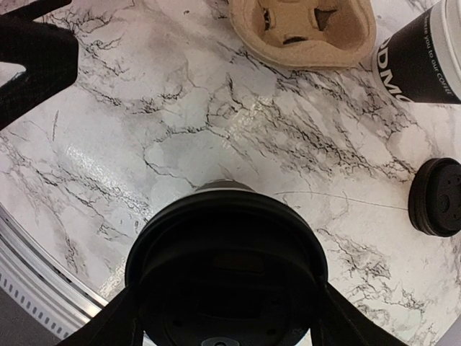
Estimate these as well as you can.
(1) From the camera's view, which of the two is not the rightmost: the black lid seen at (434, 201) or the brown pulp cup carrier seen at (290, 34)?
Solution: The brown pulp cup carrier
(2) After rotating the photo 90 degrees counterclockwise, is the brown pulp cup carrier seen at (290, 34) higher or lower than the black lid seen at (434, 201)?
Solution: Lower
